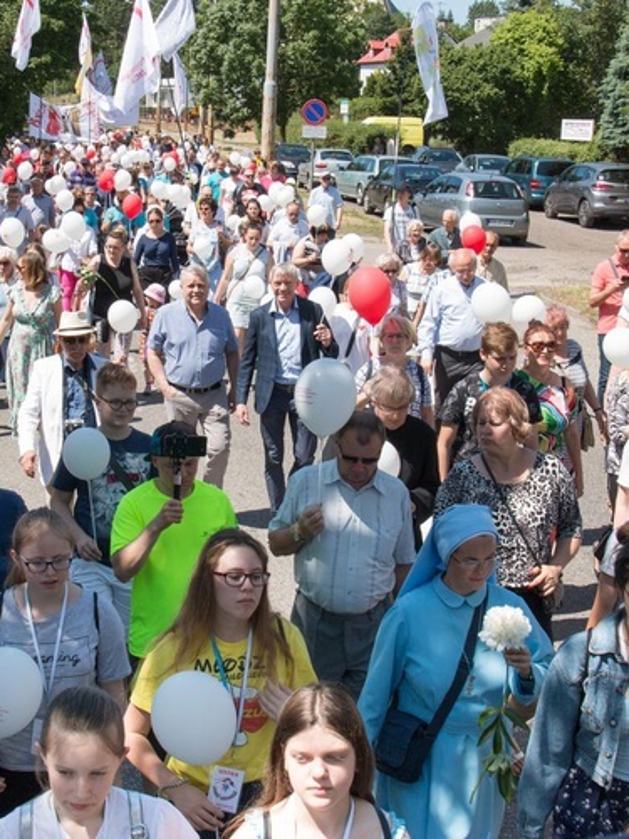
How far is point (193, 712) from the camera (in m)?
3.740
